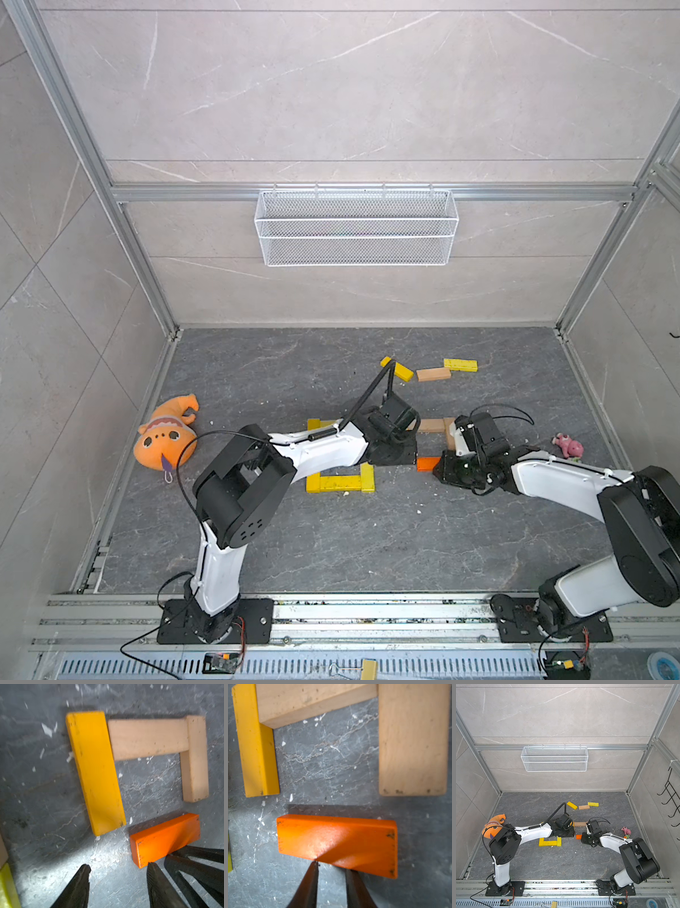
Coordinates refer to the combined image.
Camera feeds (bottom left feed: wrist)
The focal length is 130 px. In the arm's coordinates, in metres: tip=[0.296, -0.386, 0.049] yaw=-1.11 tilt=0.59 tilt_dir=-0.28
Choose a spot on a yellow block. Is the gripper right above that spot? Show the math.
Yellow block: pixel (96, 772)
Going straight down, the gripper lands at: (103, 853)
Gap right in the image: about -0.010 m
Gap up in the image: about 0.069 m
Image right, in the arm's axes = (cos(yaw), sin(yaw)) = (cos(-1.11), sin(-1.11)) = (0.445, -0.896)
Image up, in the arm's axes = (-sin(yaw), cos(yaw)) = (0.896, 0.445)
Move = gap right * image right + gap up * image up = -0.010 * (0.445, -0.896) + 0.069 * (0.896, 0.445) = (0.057, 0.040) m
Goal = tip + move = (0.296, -0.386) + (0.057, 0.040) = (0.353, -0.346) m
Distance to move = sqrt(0.057^2 + 0.040^2) = 0.070 m
Lined up (within 0.02 m)? 0.070 >= 0.02, so no
